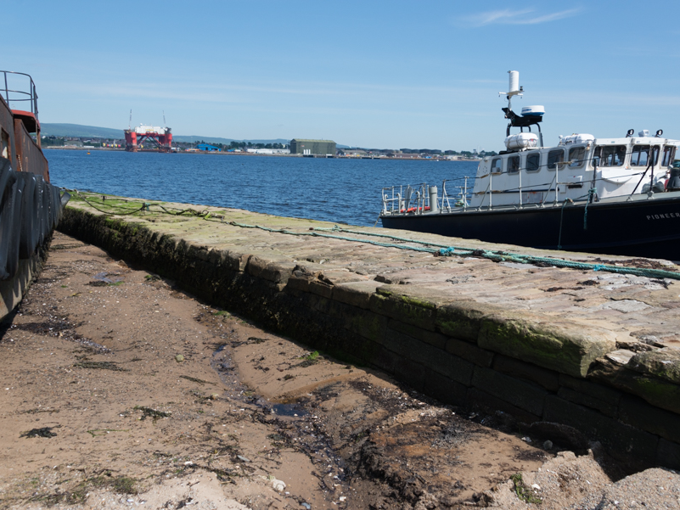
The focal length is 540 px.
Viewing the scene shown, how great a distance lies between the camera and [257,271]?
6434mm

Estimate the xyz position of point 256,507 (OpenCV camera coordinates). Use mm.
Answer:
(-432, 1307, 2801)

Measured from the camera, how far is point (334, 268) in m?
6.10

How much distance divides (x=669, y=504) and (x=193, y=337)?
477cm

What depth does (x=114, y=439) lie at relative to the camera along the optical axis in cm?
332

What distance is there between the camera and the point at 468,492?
2.82 metres

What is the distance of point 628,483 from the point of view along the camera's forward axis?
8.47 feet

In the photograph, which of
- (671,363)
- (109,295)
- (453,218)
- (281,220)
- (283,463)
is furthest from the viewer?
(453,218)

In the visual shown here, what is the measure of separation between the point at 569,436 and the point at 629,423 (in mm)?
369

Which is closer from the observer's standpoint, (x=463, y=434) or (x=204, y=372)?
(x=463, y=434)

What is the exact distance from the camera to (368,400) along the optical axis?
4114 millimetres

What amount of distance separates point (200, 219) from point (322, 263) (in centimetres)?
619

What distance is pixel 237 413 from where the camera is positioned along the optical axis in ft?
13.3

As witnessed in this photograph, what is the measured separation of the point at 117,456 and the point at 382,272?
3416 millimetres

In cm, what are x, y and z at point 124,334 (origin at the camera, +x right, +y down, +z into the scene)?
(-237, 88, 592)

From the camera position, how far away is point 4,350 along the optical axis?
16.2 feet

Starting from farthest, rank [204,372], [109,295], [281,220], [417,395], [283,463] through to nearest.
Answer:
[281,220], [109,295], [204,372], [417,395], [283,463]

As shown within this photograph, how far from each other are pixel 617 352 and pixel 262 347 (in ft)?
11.4

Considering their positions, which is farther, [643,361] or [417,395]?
[417,395]

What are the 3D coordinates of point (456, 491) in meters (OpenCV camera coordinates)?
(0.61, 1.24, 2.84)

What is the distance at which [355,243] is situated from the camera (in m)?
8.34

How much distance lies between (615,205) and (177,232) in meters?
8.95

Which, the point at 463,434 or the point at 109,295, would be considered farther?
the point at 109,295
